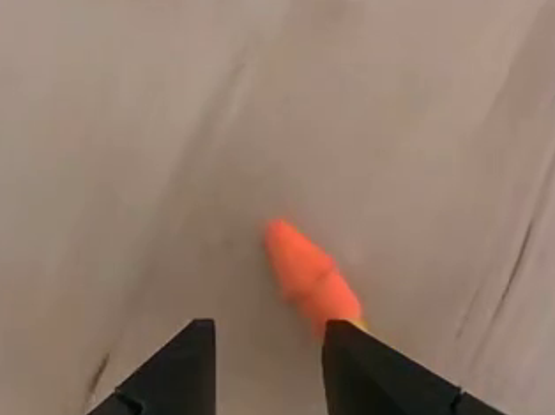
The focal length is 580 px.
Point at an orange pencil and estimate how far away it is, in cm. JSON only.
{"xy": [313, 276], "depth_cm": 11.2}
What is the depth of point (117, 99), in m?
0.114
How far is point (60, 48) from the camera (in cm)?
11.4
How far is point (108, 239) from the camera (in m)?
0.115
